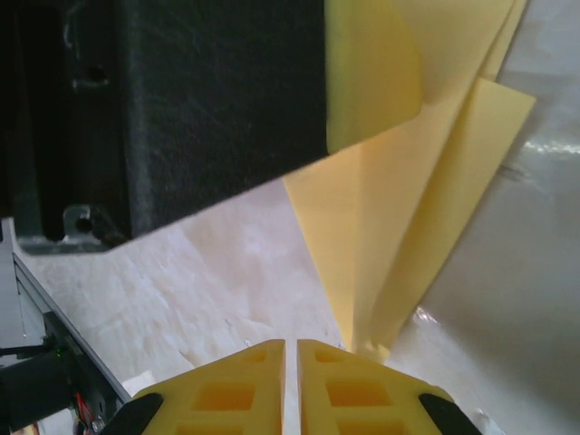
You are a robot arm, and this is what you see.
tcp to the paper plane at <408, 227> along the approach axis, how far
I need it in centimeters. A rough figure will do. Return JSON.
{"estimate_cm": 2}
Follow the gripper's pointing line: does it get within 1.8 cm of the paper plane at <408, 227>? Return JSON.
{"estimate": false}
